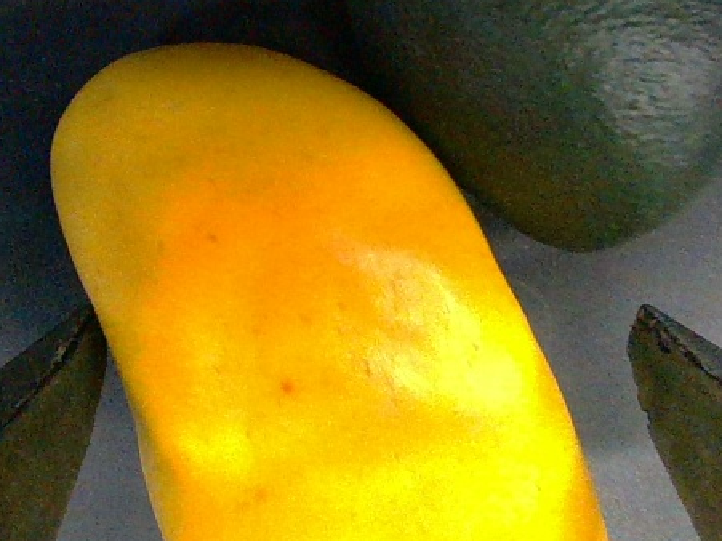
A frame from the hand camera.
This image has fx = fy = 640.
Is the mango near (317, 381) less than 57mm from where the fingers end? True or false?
true

